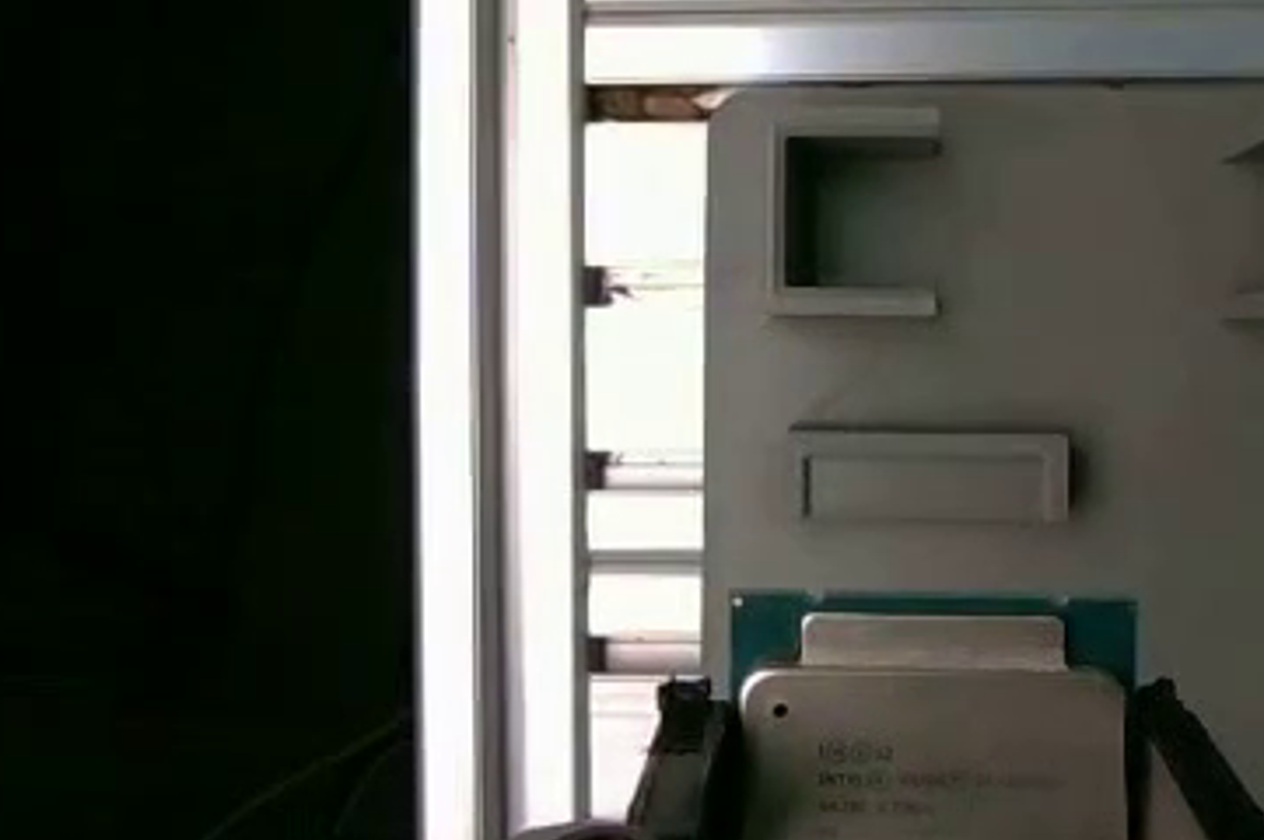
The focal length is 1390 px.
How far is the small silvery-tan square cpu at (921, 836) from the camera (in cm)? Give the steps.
Real size ≈ 4.1 cm
Edges: (747, 836), (1125, 836)
Size in the image = 1125 - 747 = 378 px
Distance from the camera = focal length × real size / size in the image = 1390 × 4.1 / 378 = 15.1 cm
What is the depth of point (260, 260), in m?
1.132
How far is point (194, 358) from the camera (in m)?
1.132
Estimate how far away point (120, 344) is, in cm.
113.3
